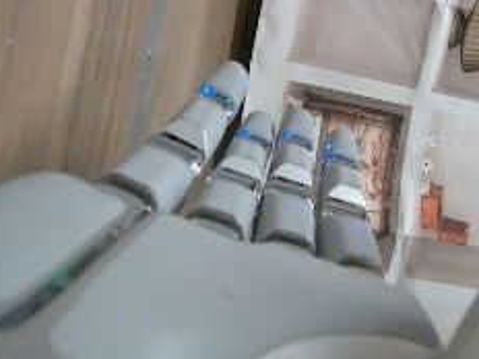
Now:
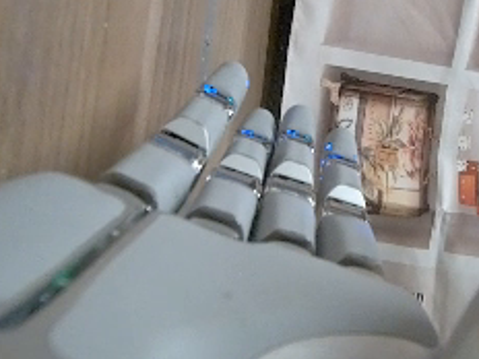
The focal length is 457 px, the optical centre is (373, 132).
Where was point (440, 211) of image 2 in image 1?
[401, 234]
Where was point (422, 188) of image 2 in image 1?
[383, 211]
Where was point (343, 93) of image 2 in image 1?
[306, 111]
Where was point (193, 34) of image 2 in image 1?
[131, 48]
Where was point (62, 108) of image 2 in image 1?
out of view
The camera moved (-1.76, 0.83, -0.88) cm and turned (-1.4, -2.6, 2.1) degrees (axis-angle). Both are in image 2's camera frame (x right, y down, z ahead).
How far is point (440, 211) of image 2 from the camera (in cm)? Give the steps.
In image 1: (401, 234)
Lens distortion: small, but non-square pixels can throw off triangulation
Estimated depth ≈ 50.6 cm
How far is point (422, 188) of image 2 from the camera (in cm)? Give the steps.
In image 1: (383, 211)
Lens distortion: small, but non-square pixels can throw off triangulation
Estimated depth ≈ 50.7 cm
